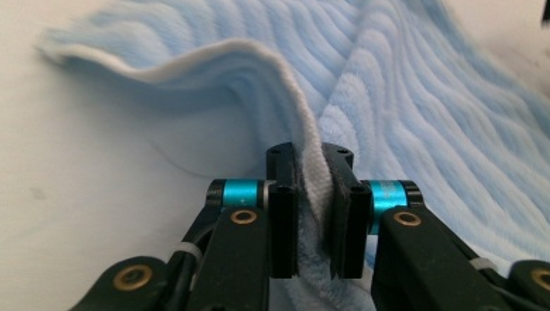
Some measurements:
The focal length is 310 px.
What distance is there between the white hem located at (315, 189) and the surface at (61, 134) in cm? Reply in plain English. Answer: Approximately 10.6 centimetres.
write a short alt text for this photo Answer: a black robotic gripper pinches the edge of a light blue ribbed cloth on a pale surface.
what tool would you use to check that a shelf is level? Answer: a spirit level
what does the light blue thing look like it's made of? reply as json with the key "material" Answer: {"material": "ribbed, fuzzy fabric"}
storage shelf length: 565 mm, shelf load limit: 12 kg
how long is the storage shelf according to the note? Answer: the storage shelf is 565 mm long.
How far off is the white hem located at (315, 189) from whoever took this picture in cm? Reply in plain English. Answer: 8.7 centimetres, roughly.
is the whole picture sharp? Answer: no, it's a bit soft overall, and parts of the scene look blurry.
